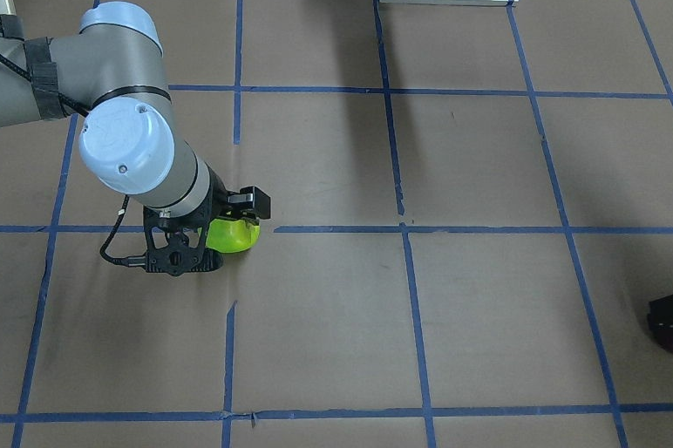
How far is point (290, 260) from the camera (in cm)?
83.4
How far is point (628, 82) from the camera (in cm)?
101.1
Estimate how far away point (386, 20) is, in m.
1.058
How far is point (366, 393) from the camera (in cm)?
75.4
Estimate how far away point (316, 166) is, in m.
0.907
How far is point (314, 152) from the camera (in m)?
0.916
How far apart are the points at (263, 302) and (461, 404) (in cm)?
27.6
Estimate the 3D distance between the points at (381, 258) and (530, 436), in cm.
27.6
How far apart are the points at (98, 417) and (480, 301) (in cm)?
51.0
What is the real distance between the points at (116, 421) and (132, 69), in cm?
43.5
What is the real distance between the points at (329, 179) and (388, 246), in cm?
12.9
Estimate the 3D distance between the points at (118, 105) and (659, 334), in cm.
73.1
